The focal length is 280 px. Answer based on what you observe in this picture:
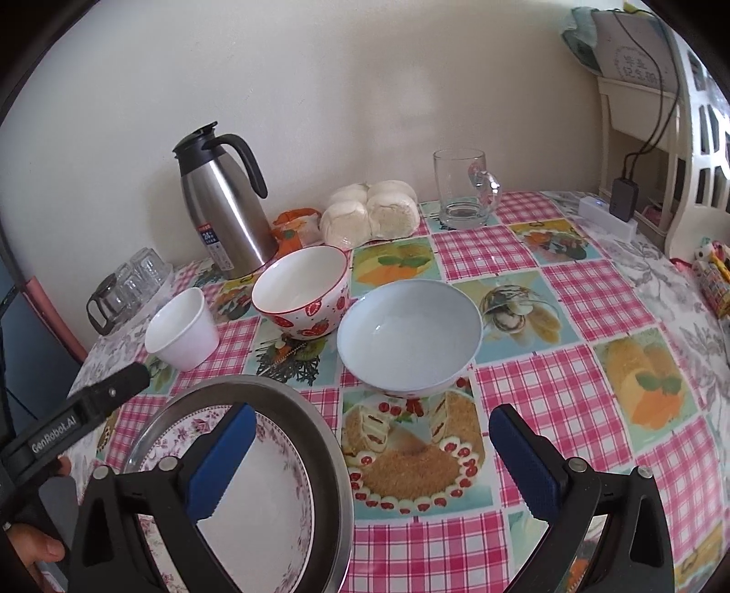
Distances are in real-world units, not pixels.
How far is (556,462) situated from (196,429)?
0.25 metres

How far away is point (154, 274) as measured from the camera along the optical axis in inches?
20.68

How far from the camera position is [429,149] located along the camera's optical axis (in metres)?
0.46

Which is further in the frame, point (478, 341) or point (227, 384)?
point (227, 384)

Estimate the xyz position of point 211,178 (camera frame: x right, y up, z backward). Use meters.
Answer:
(-0.253, 0.230, -0.352)

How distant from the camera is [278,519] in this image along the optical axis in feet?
0.51

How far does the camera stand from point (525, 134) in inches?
16.11

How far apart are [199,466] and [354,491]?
151 mm

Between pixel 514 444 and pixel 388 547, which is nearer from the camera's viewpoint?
pixel 514 444

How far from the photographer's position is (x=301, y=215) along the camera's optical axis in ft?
1.60

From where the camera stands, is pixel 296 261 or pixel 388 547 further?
pixel 296 261

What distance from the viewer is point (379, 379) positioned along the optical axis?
0.21m

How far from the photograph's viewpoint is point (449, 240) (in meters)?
0.38

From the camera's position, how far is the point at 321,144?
1.493ft

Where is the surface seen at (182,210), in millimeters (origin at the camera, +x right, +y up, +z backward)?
(-456, 270, -530)

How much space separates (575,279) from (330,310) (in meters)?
0.29

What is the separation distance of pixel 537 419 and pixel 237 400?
0.801 ft

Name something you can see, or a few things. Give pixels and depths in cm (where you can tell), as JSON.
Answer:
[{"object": "glass mug", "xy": [463, 189]}, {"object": "shelf", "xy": [638, 127]}, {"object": "white squarish bowl", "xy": [182, 328]}, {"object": "steel thermos jug", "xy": [223, 200], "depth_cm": 37.8}, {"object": "pale blue bowl", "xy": [408, 337], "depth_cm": 24.0}, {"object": "strawberry bowl", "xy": [303, 292], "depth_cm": 34.3}]
